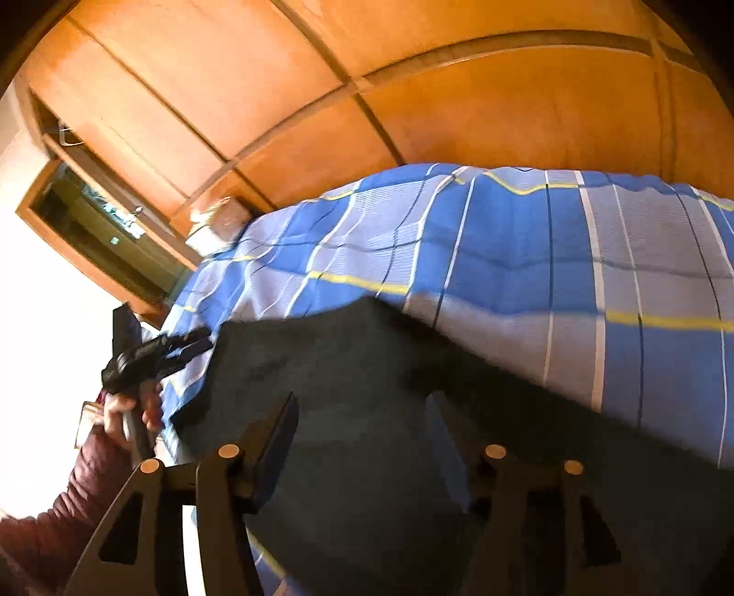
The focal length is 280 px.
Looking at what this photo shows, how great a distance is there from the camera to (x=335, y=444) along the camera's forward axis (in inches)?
8.02

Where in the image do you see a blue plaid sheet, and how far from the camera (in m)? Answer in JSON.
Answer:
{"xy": [573, 256], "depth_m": 0.199}

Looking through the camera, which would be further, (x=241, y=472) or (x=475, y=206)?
(x=475, y=206)

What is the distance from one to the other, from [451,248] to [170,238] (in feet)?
5.86

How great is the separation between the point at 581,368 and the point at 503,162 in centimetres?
27.4

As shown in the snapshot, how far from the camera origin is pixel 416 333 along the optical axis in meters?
0.23

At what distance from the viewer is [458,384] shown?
0.19m

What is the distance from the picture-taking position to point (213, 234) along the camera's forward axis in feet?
1.87

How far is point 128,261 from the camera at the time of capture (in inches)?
109.51

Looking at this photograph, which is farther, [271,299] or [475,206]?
[271,299]

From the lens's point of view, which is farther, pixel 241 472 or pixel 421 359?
pixel 421 359

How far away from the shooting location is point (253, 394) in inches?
11.08

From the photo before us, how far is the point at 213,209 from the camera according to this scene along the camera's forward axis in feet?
1.91

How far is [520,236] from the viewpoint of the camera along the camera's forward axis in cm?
23.9

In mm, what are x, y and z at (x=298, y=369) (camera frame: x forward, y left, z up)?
(268, 63, -50)

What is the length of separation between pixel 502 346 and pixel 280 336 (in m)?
0.22

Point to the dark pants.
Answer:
[367, 366]

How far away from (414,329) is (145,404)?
31.9 cm

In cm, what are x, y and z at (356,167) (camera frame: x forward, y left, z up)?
(41.0, 1.1, 24.5)
